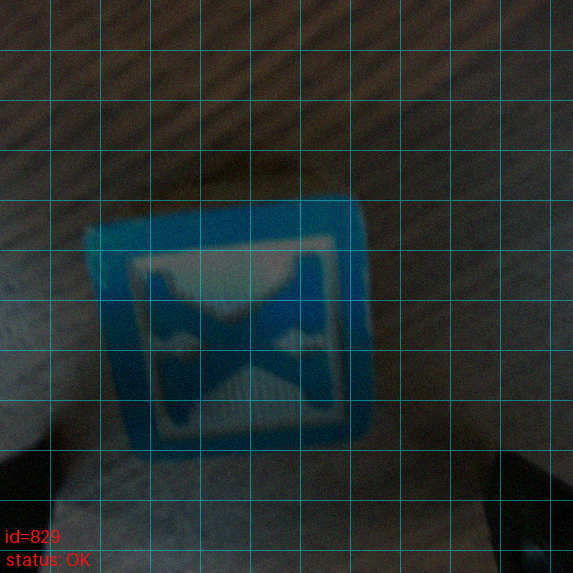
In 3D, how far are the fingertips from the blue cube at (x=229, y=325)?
The distance separating the blue cube at (x=229, y=325) from the fingertips is 0.049 m.
